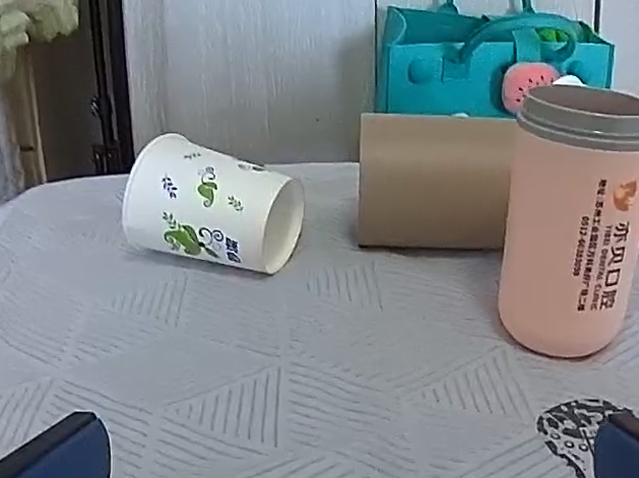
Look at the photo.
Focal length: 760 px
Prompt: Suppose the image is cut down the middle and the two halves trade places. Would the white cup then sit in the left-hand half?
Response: no

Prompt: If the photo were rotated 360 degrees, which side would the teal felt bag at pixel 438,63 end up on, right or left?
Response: right

